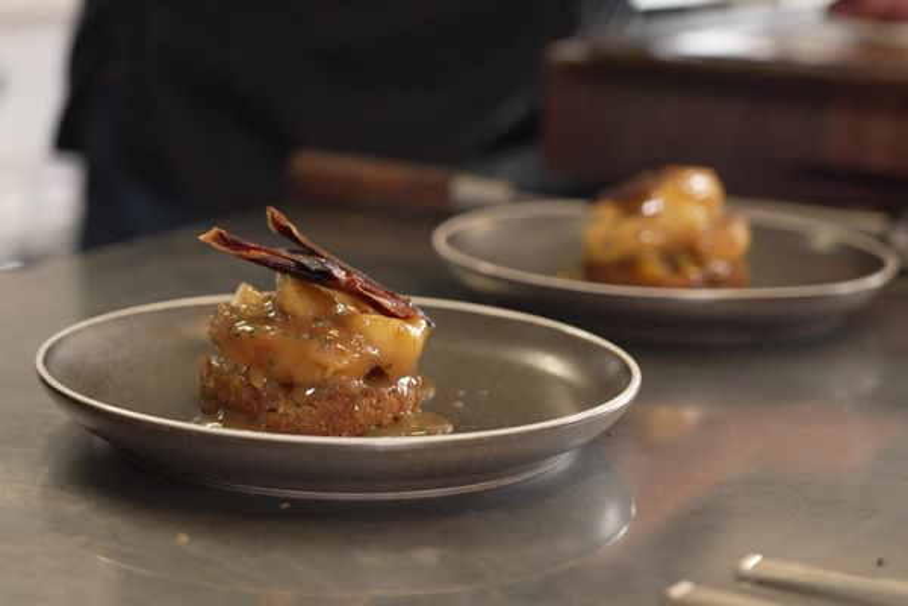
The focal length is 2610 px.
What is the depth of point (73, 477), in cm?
92.9
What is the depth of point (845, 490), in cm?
96.0
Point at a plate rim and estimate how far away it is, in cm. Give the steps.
Location: (348, 440)
Edge pixels: (40, 376), (639, 390)
Size in pixels = sqrt((639 - 40)^2 + (390 - 376)^2) = 599 px
Real size: about 21.6 cm
Depth = focal length * real size / size in pixels = 2610 * 21.6 / 599 = 94.1 cm
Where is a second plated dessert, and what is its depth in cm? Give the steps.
Location: (668, 234)
Edge pixels: (583, 235), (749, 232)
Size in pixels = sqrt((749 - 583)^2 + (235 - 232)^2) = 166 px
Real size: about 7.7 cm
Depth = focal length * real size / size in pixels = 2610 * 7.7 / 166 = 121.1 cm
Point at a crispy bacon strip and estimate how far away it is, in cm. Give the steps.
Location: (310, 264)
Edge pixels: (214, 228), (429, 318)
Size in pixels = sqrt((429 - 214)^2 + (318 - 228)^2) = 233 px
Real size: about 8.4 cm
Depth = focal length * real size / size in pixels = 2610 * 8.4 / 233 = 94.1 cm
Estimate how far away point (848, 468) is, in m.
0.986
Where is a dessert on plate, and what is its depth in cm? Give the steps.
Location: (312, 344)
Edge pixels: (218, 305), (448, 426)
Size in pixels = sqrt((448 - 218)^2 + (426 - 305)^2) = 260 px
Real size: about 9.4 cm
Depth = focal length * real size / size in pixels = 2610 * 9.4 / 260 = 94.4 cm
